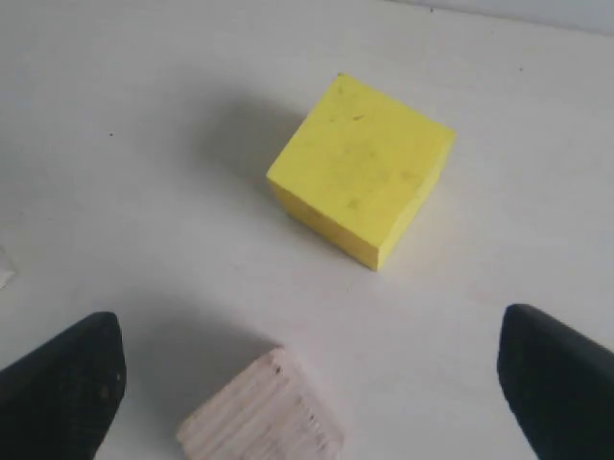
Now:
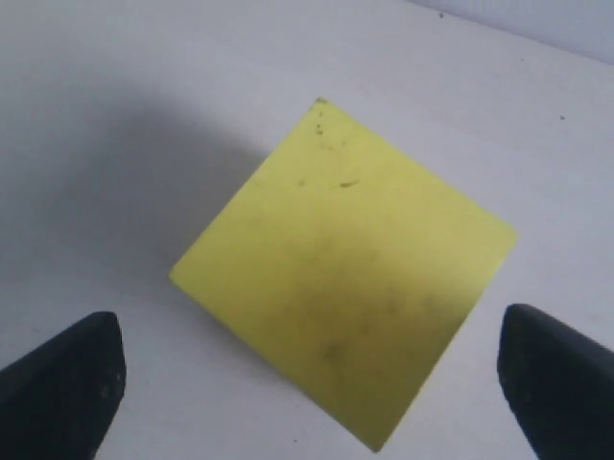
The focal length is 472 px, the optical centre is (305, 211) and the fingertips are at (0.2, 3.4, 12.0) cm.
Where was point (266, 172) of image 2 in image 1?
[312, 116]
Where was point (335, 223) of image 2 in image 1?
[351, 139]
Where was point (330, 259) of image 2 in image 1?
[349, 158]
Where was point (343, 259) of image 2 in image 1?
[356, 157]
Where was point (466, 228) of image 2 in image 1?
[425, 133]
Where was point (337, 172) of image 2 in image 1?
[351, 112]
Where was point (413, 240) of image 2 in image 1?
[395, 143]
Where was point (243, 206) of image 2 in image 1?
[301, 136]
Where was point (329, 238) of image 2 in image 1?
[348, 147]
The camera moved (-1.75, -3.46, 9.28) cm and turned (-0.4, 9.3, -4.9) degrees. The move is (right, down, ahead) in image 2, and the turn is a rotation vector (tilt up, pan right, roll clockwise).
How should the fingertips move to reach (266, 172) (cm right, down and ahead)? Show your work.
Match in image 1: (312, 116)
Lens distortion: small
Corrected for the turn = (312, 116) rotated by (0.4, -9.3, 4.9) degrees = (243, 109)
Disparity in y = 109 − 172 = -63 px
Pixels from centre = 109 − 211 = -102 px
Depth = (focal length × move down − pixels from centre × move ahead) / disparity = (472 × (-3.46) − (-102) × 9.28) / (-63) = (-1633.12 − (-946.56)) / (-63) = -686.56 / (-63) = 10.9 cm
Right of the camera = (x − centre x) × depth / focal length = (266 − 305) × 10.9 / 472 = -0.9 cm
Down from the camera = (y − centre y) × depth / focal length = (172 − 211) × 10.9 / 472 = -0.9 cm
Offset = (right, down, depth) − fingertips = (-0.9, -0.9, 10.9) − (0.2, 3.4, 12.0) = (-1.1, -4.3, -1.1) cm
Between the fingers? no
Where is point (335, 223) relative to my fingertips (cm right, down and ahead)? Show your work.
Match in image 1: (351, 139)
Lens distortion: small
Corrected for the turn = (351, 139) rotated by (0.4, -9.3, 4.9) degrees = (280, 137)
Disparity in y = 137 − 223 = -86 px
Pixels from centre = 137 − 211 = -74 px
Depth = (focal length × move down − pixels from centre × move ahead) / disparity = (472 × (-3.46) − (-74) × 9.28) / (-86) = (-1633.12 − (-686.72)) / (-86) = -946.4 / (-86) = 11.0 cm
Right of the camera = (x − centre x) × depth / focal length = (335 − 305) × 11.0 / 472 = 0.7 cm
Down from the camera = (y − centre y) × depth / focal length = (223 − 211) × 11.0 / 472 = 0.3 cm
Offset = (right, down, depth) − fingertips = (0.7, 0.3, 11.0) − (0.2, 3.4, 12.0) = (0.5, -3.1, -1.0) cm
Between the fingers? no
